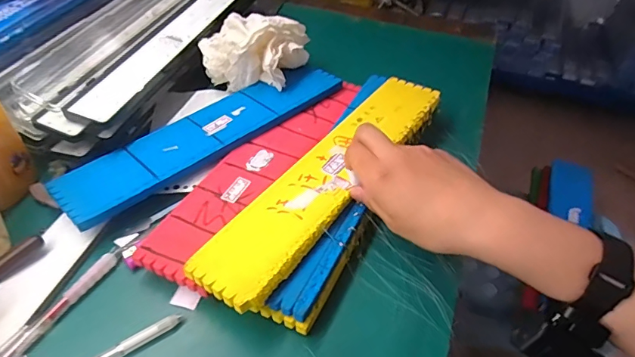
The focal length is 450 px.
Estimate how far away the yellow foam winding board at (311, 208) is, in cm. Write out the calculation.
Opposite edges: (406, 80), (214, 296)
True span ≈ 29.2 cm
Span in the image = √((406 − 214)² + (296 − 80)²) = 289 px
Depth = focal length × true span / span in the image = 450 × 29.2 / 289 = 45.5 cm
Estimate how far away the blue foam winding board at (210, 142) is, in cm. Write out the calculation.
Opposite edges: (60, 210), (335, 76)
True span ≈ 34.4 cm
Span in the image = √((335 − 60)² + (210 − 76)²) = 306 px
Depth = focal length × true span / span in the image = 450 × 34.4 / 306 = 50.6 cm
